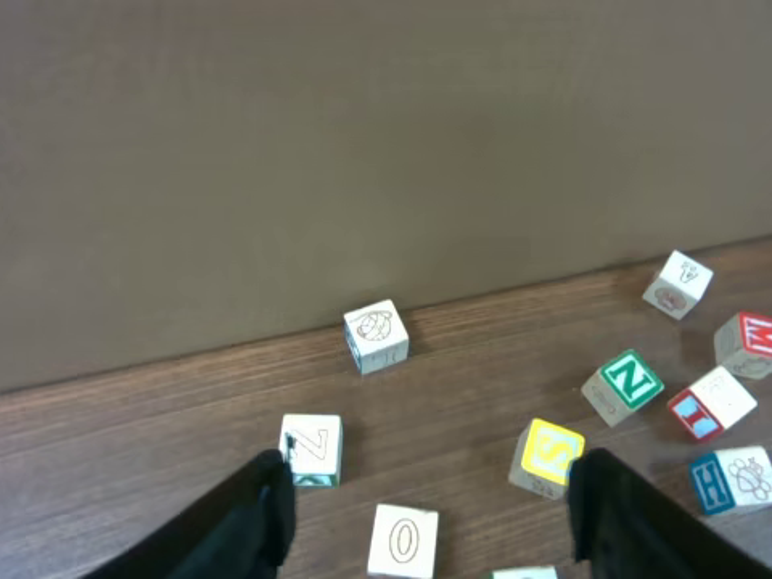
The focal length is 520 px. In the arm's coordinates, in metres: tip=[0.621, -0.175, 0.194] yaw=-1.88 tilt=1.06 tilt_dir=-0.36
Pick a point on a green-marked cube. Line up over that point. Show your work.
Green-marked cube: at (312, 447)
Spot straight below the gripper: below the image
Gap right in the image: about -0.046 m
Gap up in the image: about 0.057 m
Image right, in the arm's axes = (cos(yaw), sin(yaw)) = (cos(-1.88), sin(-1.88)) = (-0.304, -0.953)
Image up, in the arm's axes = (-sin(yaw), cos(yaw)) = (0.953, -0.304)
Move = gap right * image right + gap up * image up = -0.046 * (-0.304, -0.953) + 0.057 * (0.953, -0.304) = (0.068, 0.027) m
New position = tip + move = (0.621, -0.175) + (0.068, 0.027) = (0.689, -0.148) m
Distance to move = sqrt(0.068^2 + 0.027^2) = 0.073 m
Lined up already (within 0.02 m)? 0.073 >= 0.02, so no
